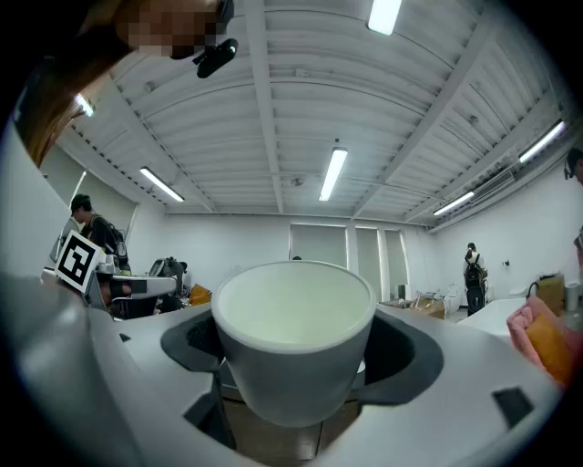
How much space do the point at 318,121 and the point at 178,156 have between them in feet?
8.625

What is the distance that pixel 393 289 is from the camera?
363.7 cm

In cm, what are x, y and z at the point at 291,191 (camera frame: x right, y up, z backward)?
(-3.5, 100.7, -321.0)

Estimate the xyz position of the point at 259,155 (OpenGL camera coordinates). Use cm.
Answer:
(-60.2, 136.7, -220.3)

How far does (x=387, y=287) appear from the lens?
3518 mm

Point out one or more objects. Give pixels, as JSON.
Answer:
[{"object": "plain white tapered cup", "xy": [294, 350]}]

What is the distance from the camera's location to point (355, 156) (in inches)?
82.30

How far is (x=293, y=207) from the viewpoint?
12.690ft

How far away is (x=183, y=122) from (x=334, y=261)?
4533mm

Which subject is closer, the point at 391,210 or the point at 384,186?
the point at 384,186

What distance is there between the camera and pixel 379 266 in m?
3.832

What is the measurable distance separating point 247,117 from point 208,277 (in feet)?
12.972

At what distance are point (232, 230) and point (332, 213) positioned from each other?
2975 millimetres

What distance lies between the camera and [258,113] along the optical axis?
147.1 cm

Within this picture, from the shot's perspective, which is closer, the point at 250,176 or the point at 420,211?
the point at 250,176

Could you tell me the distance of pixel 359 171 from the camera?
2.436 meters

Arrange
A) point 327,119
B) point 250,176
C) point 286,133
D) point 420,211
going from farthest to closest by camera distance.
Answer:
point 420,211, point 250,176, point 286,133, point 327,119

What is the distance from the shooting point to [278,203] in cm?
338.1
